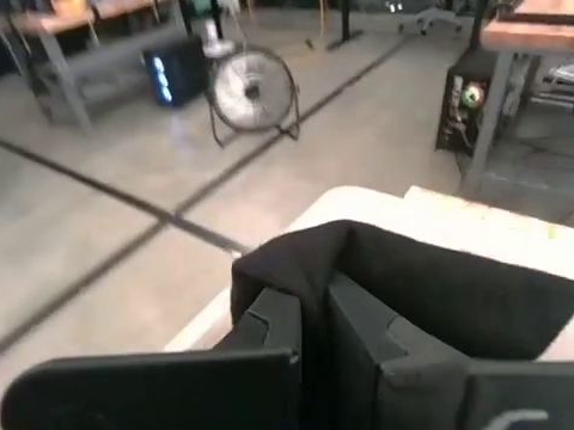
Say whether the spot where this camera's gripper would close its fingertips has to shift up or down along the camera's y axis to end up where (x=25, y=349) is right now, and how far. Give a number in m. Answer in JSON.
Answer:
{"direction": "down", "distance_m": 0.518}

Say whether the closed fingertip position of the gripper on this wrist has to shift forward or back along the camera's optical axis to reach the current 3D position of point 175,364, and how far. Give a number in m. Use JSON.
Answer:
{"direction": "back", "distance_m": 0.074}

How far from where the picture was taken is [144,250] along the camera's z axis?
1.902m

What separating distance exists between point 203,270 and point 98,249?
618 mm

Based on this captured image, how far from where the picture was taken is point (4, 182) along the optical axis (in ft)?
8.502

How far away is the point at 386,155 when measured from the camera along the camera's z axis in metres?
2.306

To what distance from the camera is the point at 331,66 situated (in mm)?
3495

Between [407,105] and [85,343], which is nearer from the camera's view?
[85,343]

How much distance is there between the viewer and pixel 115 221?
6.941ft

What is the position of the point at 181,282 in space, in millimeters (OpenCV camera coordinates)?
(-469, 300, 1706)

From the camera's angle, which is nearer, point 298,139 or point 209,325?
point 209,325

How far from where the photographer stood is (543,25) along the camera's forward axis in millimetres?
1296

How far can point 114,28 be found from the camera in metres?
2.964

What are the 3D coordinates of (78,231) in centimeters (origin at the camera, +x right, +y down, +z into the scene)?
(-113.6, 8.9, 208.3)

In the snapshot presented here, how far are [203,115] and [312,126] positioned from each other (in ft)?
2.989

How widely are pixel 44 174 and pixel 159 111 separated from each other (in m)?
1.028

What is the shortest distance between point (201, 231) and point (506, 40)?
1506 millimetres

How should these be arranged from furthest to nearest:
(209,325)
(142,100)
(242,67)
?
(142,100) → (242,67) → (209,325)

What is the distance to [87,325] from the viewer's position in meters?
1.577

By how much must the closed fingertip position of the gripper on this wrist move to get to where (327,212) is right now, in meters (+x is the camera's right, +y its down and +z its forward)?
(0.023, -0.023, 0.200)

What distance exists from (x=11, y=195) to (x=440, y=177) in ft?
8.596

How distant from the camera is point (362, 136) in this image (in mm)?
2522

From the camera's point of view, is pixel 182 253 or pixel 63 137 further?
pixel 63 137

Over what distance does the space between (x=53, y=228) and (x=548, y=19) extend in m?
2.445

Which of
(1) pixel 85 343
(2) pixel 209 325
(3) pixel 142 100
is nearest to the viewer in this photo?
(2) pixel 209 325

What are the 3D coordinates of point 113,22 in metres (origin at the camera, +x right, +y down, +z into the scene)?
(-1.331, -1.476, 2.938)

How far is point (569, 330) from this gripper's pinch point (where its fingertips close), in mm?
252
